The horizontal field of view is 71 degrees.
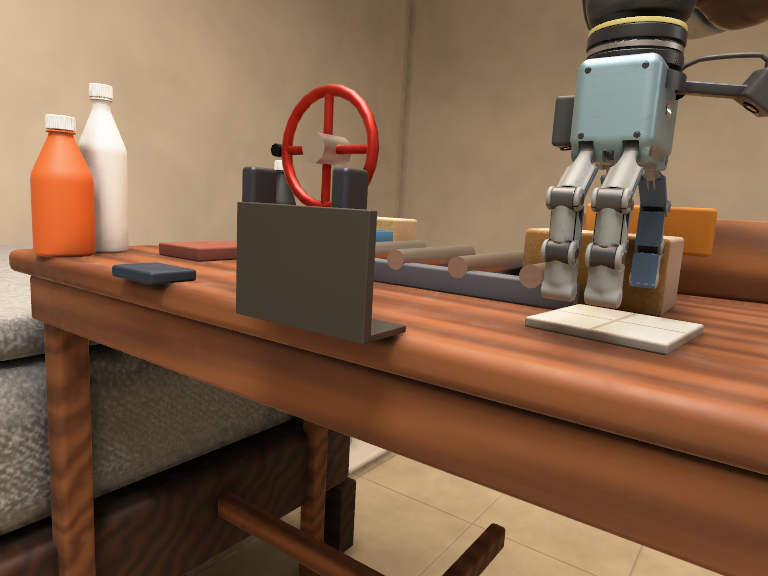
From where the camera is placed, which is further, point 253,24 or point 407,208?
point 407,208

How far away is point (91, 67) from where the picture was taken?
2239mm

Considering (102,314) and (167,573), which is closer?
(102,314)

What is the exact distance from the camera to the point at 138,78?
7.887 ft

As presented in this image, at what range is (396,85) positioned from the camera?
395.4 centimetres

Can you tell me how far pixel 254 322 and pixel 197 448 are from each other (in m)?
0.655

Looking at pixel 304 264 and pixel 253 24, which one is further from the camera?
pixel 253 24

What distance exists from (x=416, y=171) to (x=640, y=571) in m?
3.165

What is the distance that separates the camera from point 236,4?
276.3 centimetres

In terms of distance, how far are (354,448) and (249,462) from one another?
84.4 centimetres

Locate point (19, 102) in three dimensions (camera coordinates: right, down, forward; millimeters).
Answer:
(-1376, -700, 2048)

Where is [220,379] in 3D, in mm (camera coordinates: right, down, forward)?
(-149, 83, 494)

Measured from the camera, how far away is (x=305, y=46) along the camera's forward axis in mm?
3183

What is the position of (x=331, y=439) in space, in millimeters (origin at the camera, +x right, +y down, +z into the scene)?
(-123, 354, 1268)

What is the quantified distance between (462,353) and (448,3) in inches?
158.33

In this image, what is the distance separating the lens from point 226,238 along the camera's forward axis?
2.906m

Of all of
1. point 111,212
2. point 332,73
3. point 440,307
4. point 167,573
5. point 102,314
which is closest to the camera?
point 440,307

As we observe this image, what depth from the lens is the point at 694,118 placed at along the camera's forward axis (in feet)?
9.828

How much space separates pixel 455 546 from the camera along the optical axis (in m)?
1.407

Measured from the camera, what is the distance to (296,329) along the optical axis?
0.416m

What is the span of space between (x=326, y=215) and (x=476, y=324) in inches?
5.76

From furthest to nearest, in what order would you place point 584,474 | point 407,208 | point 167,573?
point 407,208, point 167,573, point 584,474

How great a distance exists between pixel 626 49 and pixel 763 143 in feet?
10.263
